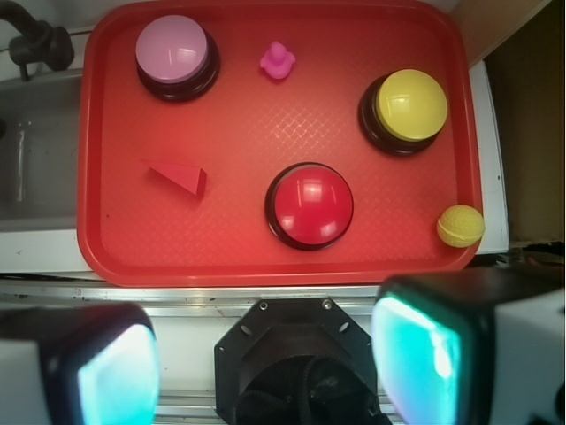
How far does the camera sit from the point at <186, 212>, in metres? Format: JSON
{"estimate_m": 0.291}
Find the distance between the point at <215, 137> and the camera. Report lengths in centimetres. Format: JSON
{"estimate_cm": 29.6}
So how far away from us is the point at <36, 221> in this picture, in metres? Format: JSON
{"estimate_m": 0.290}
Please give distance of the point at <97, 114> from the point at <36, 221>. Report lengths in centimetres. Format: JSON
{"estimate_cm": 12.9}
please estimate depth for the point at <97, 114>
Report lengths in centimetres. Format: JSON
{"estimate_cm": 28.8}
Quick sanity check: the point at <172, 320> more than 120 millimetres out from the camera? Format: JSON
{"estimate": true}
